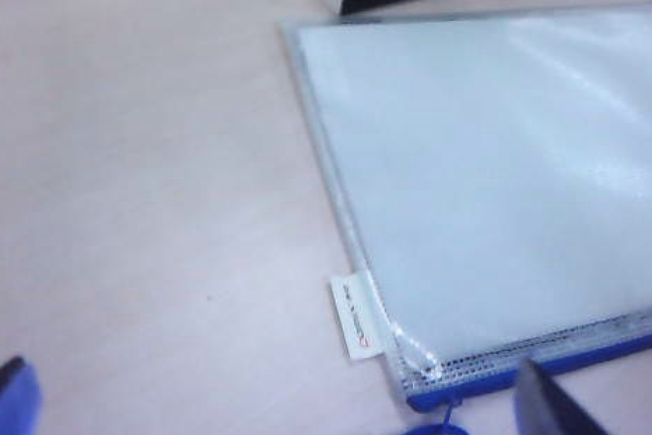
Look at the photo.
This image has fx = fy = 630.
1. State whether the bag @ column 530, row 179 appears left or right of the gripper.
right
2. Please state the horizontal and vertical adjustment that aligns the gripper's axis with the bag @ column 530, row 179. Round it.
right: 13 centimetres; down: 13 centimetres
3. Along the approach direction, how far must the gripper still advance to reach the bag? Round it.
~25 centimetres
